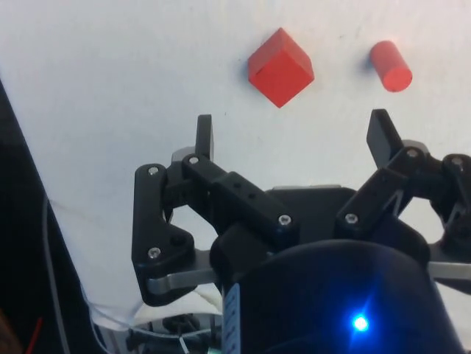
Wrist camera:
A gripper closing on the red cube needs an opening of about 6.4 centimeters.
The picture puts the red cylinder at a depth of 44.3 centimeters.
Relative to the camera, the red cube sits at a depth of 45.1 centimeters.
